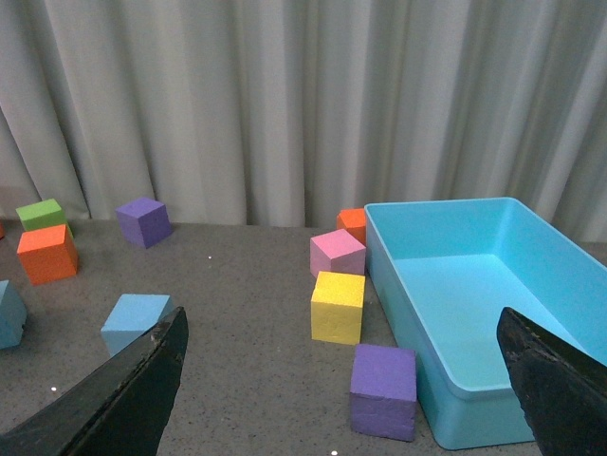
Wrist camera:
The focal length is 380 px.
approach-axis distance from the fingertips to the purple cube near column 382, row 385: 151 millimetres.
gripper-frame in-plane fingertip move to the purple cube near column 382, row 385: 63 millimetres right, 221 millimetres down.
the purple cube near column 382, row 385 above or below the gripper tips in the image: Below.
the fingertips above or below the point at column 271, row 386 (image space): Above.
